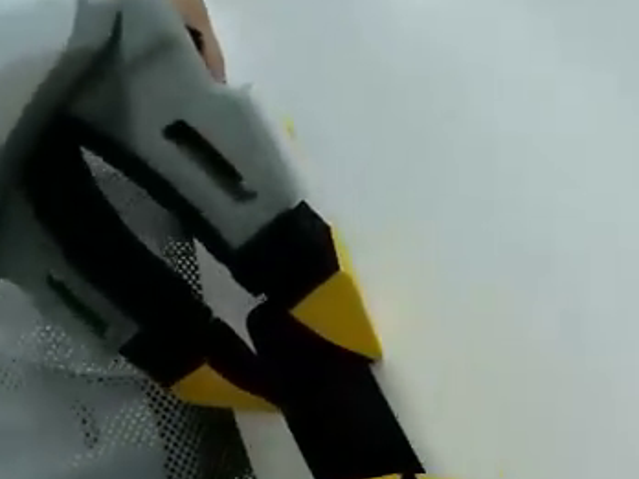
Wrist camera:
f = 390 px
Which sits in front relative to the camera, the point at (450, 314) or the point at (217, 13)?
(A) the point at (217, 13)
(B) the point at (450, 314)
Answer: (B)
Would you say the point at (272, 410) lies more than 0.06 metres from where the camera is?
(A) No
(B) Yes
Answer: (B)
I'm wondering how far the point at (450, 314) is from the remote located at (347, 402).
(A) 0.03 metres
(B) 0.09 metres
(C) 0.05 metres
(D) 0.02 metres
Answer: (C)
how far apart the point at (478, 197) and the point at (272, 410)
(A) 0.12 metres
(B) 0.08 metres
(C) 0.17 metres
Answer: (A)
